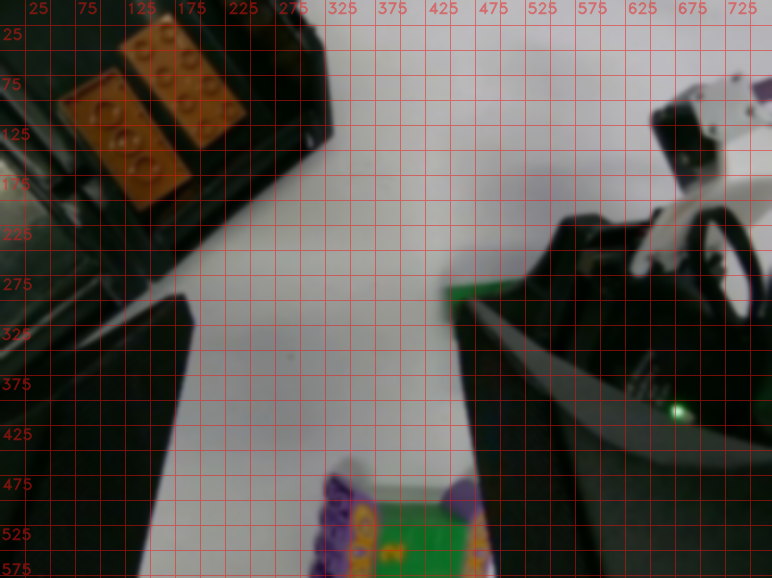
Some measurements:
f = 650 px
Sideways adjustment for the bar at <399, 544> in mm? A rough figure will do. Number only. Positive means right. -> 34
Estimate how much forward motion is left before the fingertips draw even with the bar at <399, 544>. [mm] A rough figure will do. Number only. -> 11
